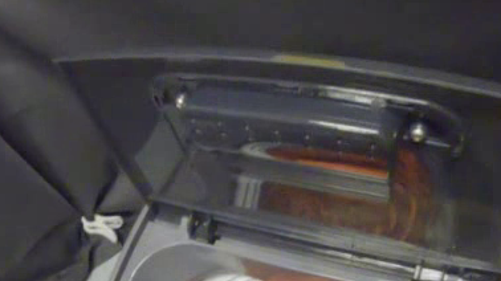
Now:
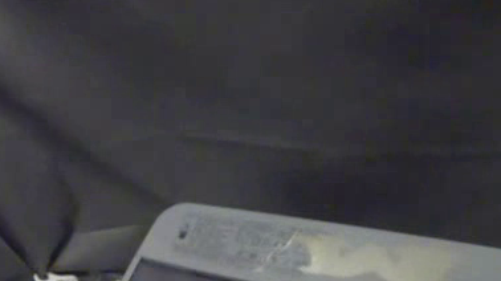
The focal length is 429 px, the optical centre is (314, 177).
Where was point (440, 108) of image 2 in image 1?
[441, 62]
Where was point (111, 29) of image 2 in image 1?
[134, 1]
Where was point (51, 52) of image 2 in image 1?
[82, 22]
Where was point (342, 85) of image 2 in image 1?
[346, 42]
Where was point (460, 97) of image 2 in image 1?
[459, 52]
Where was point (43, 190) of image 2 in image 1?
[88, 140]
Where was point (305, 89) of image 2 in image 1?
[313, 46]
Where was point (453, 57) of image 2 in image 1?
[448, 16]
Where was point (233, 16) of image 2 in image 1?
out of view
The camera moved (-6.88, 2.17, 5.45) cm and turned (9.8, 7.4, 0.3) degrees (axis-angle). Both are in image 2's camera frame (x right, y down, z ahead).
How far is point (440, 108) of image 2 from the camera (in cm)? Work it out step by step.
Same point in image 1: (441, 62)
Lens distortion: too large to triangulate
Depth by eye ≈ 55.9 cm
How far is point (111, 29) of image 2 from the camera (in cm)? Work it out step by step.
Same point in image 1: (134, 1)
Lens distortion: too large to triangulate
Depth by eye ≈ 49.3 cm
